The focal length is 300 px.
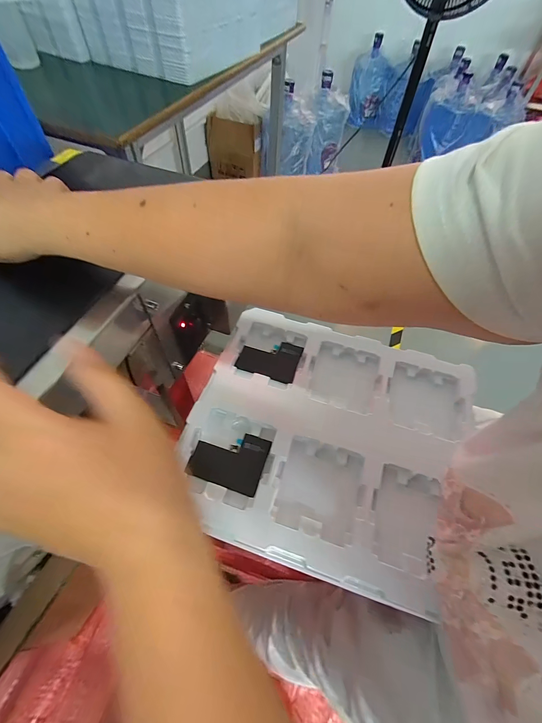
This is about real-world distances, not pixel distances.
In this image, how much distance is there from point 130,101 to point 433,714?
116.1cm

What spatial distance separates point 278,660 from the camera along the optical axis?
50.0 cm

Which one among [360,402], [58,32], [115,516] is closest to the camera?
[115,516]

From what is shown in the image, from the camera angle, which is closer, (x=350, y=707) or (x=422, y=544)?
(x=422, y=544)

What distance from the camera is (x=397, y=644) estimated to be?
350 mm

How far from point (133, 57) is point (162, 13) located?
0.414 ft

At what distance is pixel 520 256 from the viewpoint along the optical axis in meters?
0.125

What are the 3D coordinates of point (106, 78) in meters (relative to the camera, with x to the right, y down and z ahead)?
(-0.386, -0.663, 0.708)

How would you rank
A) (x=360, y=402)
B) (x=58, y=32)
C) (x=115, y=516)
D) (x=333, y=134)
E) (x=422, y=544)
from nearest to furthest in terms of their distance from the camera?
(x=115, y=516) < (x=422, y=544) < (x=360, y=402) < (x=58, y=32) < (x=333, y=134)

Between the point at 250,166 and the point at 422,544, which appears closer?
the point at 422,544

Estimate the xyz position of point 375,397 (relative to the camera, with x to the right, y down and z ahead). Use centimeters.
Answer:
(12.8, 4.4, 37.0)

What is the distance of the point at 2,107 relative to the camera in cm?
43.4

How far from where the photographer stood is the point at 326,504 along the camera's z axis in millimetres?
307

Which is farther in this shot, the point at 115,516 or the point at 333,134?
the point at 333,134

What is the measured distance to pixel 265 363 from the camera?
1.299 ft

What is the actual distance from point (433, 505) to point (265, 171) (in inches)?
79.35

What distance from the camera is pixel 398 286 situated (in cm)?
16.3

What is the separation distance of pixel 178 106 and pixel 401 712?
946mm

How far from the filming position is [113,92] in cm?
72.5

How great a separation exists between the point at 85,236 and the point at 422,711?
52.7 cm

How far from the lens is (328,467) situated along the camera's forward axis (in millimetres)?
329

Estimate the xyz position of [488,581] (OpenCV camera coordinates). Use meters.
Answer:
(0.142, 0.144, 0.198)

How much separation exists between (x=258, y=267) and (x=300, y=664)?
59.7 centimetres
